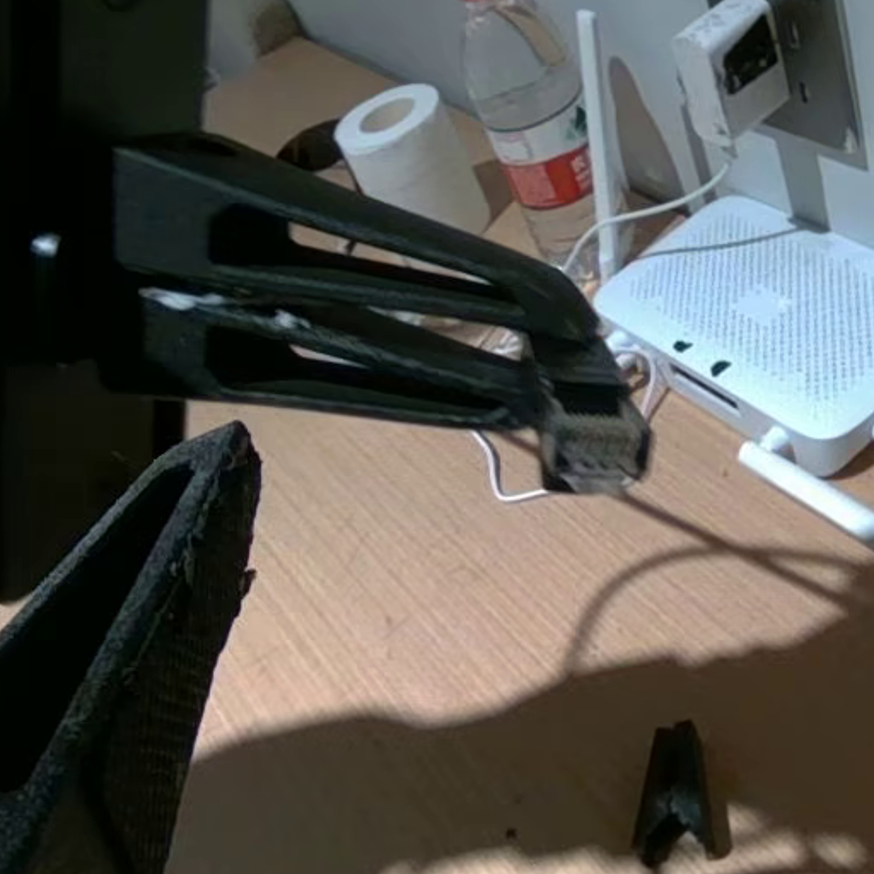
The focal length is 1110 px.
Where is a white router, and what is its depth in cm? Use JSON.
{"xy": [784, 323], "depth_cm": 56.7}
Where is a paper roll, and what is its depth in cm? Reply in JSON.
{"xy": [408, 147], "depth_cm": 75.9}
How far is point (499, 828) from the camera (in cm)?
47.9
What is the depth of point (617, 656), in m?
0.513
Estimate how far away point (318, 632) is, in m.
0.586
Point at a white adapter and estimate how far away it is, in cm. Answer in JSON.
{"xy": [728, 62], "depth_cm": 53.6}
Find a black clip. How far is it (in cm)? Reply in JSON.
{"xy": [676, 799], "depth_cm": 44.2}
